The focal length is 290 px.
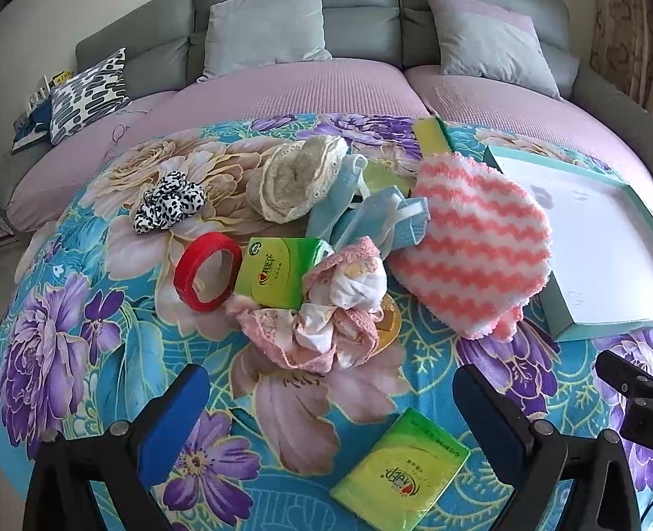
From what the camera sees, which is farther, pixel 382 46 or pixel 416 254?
pixel 382 46

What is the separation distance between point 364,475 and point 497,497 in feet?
0.294

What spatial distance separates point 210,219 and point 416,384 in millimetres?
227

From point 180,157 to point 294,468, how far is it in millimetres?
390

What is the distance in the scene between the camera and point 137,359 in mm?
172

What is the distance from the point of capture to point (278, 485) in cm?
12.2

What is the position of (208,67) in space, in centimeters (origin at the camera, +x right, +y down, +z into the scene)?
(-35.8, -60.9, 66.8)

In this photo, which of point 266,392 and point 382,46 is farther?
point 382,46

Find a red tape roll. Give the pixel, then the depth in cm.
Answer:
(208,271), 22.2 cm

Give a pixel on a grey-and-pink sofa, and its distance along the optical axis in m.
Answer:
[309,90], 0.482 m

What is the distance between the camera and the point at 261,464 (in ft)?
0.425

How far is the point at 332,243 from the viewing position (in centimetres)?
19.3

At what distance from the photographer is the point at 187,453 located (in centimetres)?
13.2

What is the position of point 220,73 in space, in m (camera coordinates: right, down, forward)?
(-0.307, -0.565, 0.660)

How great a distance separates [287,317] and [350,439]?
0.077 m

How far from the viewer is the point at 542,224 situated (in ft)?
0.436

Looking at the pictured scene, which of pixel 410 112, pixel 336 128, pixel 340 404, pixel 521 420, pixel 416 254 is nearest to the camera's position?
pixel 521 420

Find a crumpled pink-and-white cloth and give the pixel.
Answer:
(326, 308)

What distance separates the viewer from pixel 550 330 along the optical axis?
0.532 feet

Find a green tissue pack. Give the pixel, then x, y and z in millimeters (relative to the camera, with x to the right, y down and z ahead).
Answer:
(402,478), at (36, 101, 106)

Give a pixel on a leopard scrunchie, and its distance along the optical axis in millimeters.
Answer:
(169,200), 235 millimeters

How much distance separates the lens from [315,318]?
139 mm

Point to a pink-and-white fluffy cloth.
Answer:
[475,244]
